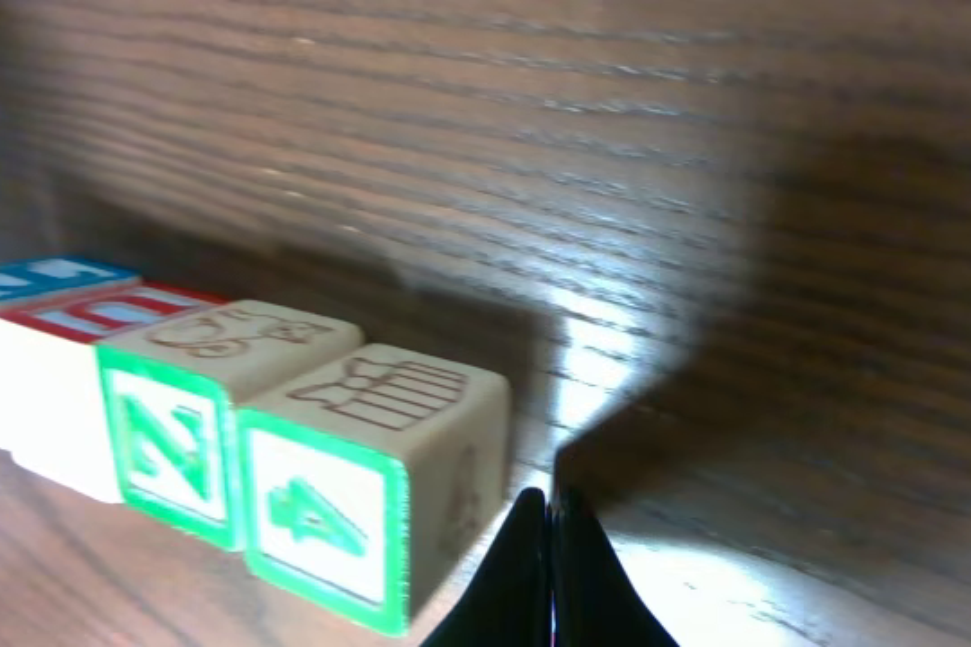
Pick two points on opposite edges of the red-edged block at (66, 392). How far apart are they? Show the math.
True size ≈ 3.7 cm
Opposite edges: (27, 468), (121, 289)
Apparent size = √((121 − 27)² + (468 − 289)²) = 202 px
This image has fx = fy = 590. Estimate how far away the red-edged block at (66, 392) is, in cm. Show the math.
Distance from the camera = focal length × true size / apparent size = 590 × 3.7 / 202 = 10.8 cm
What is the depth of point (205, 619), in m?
0.156
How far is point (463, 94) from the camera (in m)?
0.088
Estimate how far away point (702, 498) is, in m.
0.090
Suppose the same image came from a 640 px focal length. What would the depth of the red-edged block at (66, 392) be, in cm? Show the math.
Distance from the camera = focal length × true size / apparent size = 640 × 3.7 / 202 = 11.7 cm
